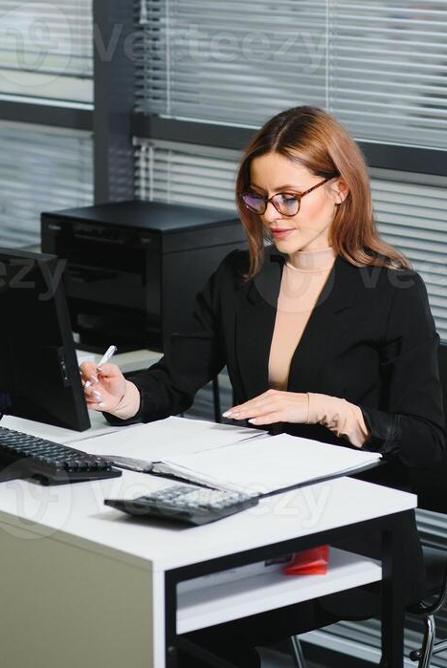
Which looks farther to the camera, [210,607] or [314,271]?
[314,271]

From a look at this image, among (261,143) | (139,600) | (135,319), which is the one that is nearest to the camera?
(139,600)

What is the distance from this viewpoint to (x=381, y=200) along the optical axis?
5.11 metres

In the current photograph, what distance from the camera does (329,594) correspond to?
11.7ft

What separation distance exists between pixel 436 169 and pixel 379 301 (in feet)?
3.41

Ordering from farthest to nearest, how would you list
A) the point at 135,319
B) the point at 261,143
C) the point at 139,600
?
the point at 135,319 → the point at 261,143 → the point at 139,600

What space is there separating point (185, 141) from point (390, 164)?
96cm

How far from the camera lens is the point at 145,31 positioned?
5.92 metres

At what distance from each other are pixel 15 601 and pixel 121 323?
2024mm

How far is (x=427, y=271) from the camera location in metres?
5.01

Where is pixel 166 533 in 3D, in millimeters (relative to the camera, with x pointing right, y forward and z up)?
(-84, 2964, -294)

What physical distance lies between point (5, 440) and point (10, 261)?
1.54 ft

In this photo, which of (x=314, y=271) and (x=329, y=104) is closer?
(x=314, y=271)

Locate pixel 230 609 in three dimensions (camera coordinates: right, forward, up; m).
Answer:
(0.01, 3.03, -0.41)

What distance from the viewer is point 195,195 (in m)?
5.88

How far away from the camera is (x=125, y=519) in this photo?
305 centimetres

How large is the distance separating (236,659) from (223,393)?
197 cm

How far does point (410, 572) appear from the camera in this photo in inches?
149

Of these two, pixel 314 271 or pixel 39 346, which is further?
pixel 314 271

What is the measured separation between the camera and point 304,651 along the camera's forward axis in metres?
5.45

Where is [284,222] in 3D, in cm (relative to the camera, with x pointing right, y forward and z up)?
(12, 384, 21)

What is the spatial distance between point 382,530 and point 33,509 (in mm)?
559

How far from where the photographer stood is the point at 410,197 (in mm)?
5032
